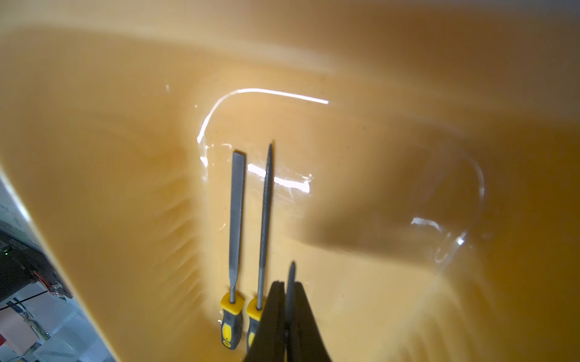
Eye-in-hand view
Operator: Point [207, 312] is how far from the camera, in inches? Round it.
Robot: 7 in
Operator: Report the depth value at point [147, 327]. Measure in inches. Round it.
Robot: 5 in
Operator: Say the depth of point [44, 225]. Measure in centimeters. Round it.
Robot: 7 cm
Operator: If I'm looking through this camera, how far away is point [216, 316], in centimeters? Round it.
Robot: 18 cm
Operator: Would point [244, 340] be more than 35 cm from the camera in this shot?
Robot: no
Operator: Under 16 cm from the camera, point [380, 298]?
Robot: yes
